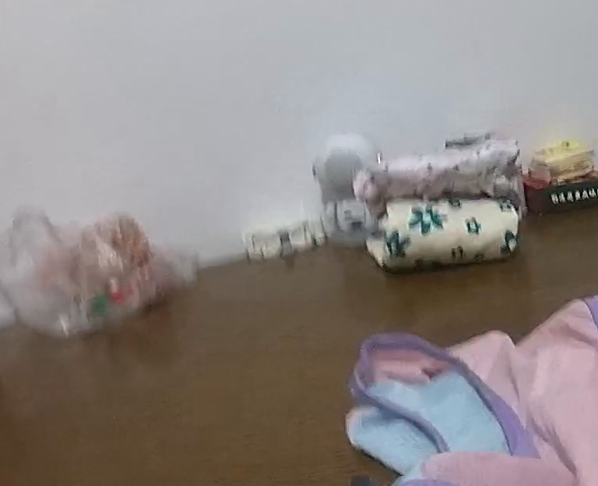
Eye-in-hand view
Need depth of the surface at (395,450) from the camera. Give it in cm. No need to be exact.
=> The depth is 26 cm.
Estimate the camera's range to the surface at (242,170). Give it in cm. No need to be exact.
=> It's roughly 77 cm from the lens.
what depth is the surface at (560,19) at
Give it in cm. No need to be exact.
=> The surface at (560,19) sits about 69 cm away.
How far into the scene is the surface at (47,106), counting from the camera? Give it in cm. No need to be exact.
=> Approximately 77 cm.
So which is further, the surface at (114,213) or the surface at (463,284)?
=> That's the surface at (114,213).
